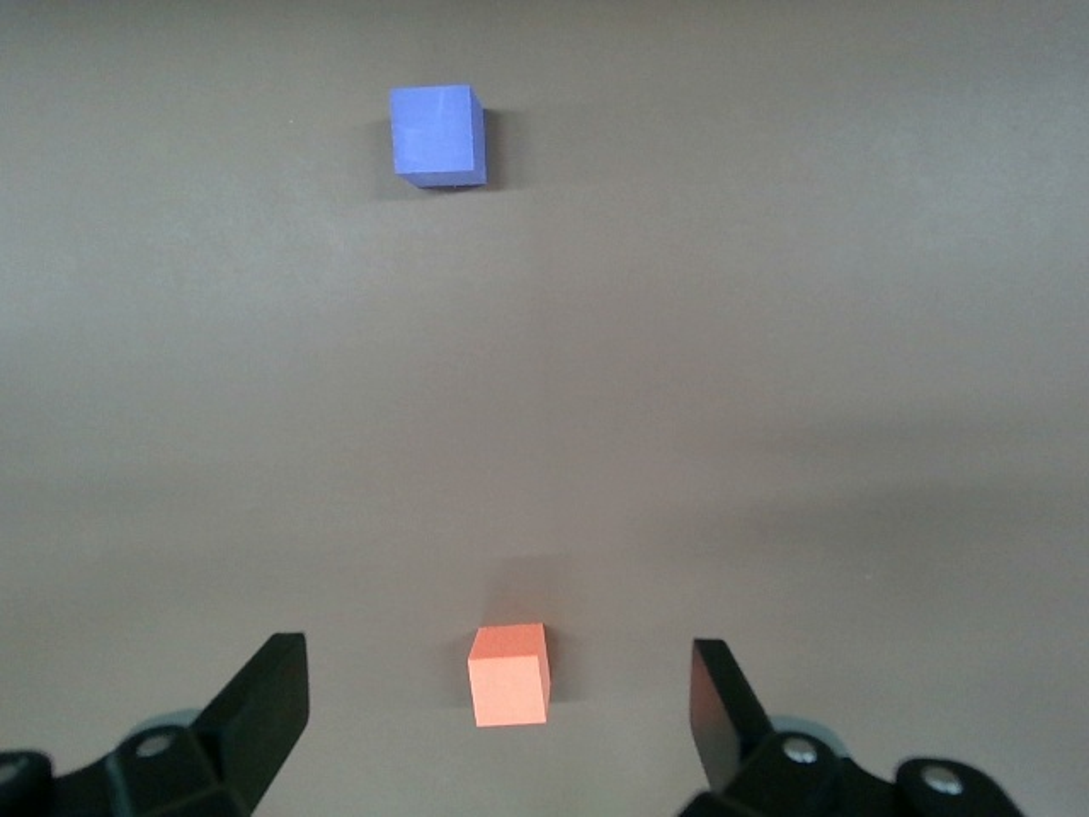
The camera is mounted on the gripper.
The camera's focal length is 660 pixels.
- Could you estimate how far the orange block near (507, 656) is from the camera?
a: 19.1 cm b: 95.0 cm c: 32.6 cm d: 55.7 cm
- d
- What distance separates the blue block near (436, 119) from the camera?
a: 47.7 cm b: 100.8 cm
- a
- need width of the orange block near (507, 656)
a: 30.2 cm b: 6.7 cm c: 14.2 cm d: 64.2 cm
- b
- How long would a straight line from the orange block near (507, 656) to the blue block near (436, 119) be?
a: 42.9 cm b: 127.7 cm c: 74.1 cm
- a
